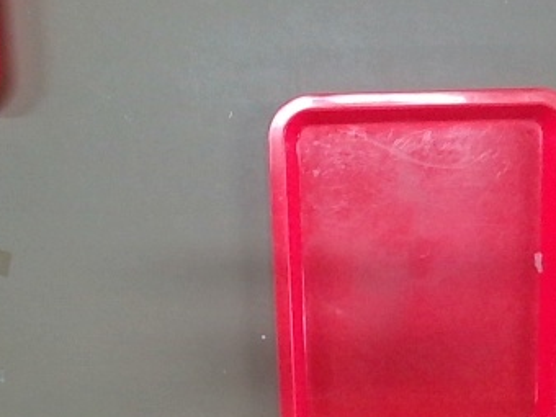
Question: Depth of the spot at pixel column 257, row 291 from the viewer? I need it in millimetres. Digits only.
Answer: 585

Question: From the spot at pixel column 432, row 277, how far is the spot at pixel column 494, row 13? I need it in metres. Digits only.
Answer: 0.236

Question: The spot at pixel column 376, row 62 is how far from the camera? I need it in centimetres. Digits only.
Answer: 55.6

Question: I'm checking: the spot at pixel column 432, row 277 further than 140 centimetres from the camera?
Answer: No.

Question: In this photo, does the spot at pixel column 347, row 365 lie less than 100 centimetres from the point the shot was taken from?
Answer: Yes.

